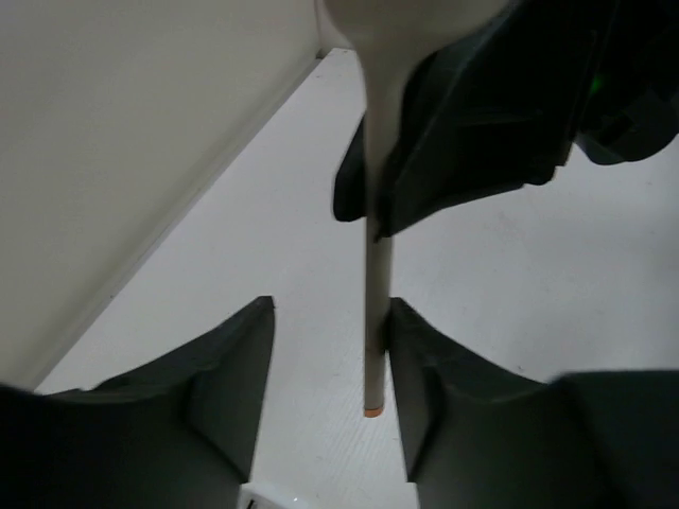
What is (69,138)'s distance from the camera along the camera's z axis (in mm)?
476

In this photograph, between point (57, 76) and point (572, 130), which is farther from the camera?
point (57, 76)

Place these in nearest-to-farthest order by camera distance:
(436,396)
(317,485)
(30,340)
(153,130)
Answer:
(436,396) < (317,485) < (30,340) < (153,130)

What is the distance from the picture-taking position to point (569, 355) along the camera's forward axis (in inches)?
17.56

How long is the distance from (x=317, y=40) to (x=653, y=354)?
0.812 metres

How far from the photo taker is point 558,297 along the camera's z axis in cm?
48.6

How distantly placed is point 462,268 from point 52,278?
20.21 inches

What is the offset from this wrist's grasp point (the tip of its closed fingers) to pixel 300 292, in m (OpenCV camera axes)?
(-0.048, 0.025, 0.389)

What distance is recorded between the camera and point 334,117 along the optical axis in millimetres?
745

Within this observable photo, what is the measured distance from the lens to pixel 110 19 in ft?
1.558

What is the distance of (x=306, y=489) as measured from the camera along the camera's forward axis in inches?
15.91

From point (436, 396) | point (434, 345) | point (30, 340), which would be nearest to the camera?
point (436, 396)

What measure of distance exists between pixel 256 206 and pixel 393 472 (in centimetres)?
41.6

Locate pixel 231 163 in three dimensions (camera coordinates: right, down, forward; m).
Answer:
(-0.189, -0.165, 0.706)

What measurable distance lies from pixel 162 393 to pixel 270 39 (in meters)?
0.795

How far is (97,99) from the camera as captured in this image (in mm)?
491

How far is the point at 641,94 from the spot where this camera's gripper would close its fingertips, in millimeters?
188

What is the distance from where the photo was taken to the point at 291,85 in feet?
2.695

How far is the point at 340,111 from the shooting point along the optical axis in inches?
29.58

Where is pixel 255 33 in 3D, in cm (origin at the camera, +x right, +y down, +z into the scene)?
(-14.8, -38.4, 69.6)

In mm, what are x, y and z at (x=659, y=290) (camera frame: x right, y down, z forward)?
(367, 34, 475)

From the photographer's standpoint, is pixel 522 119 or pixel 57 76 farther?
pixel 57 76

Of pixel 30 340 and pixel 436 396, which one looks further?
pixel 30 340

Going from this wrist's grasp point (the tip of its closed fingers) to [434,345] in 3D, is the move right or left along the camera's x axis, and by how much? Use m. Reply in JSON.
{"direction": "right", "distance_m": 0.027}

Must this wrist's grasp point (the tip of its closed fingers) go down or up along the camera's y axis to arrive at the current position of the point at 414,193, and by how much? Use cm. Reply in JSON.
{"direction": "up", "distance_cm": 3.3}

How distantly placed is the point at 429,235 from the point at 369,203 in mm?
476

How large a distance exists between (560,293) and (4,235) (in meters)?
0.631
